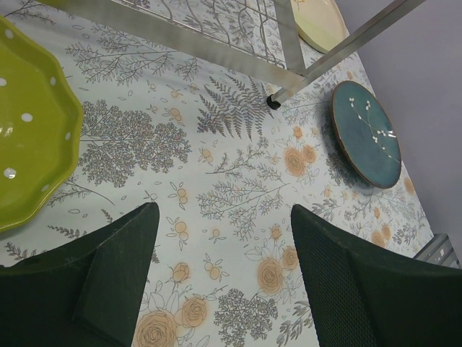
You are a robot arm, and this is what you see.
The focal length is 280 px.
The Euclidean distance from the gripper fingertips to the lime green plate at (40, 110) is 0.194 m.
